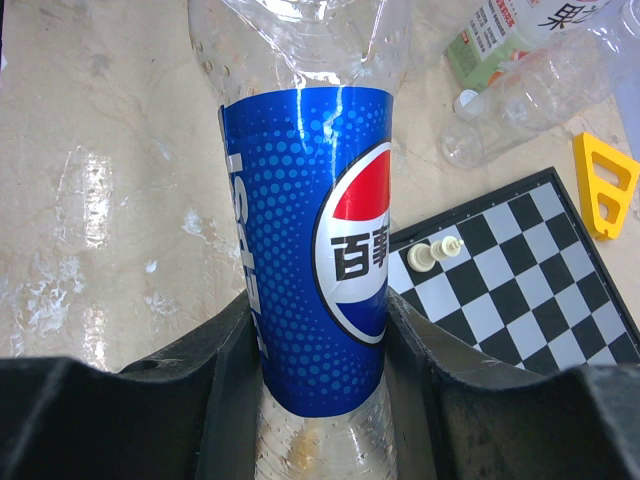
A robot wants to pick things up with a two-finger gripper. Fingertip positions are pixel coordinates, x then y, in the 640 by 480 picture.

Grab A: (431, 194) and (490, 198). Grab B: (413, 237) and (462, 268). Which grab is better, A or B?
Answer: B

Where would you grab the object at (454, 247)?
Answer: [[428, 230], [446, 272]]

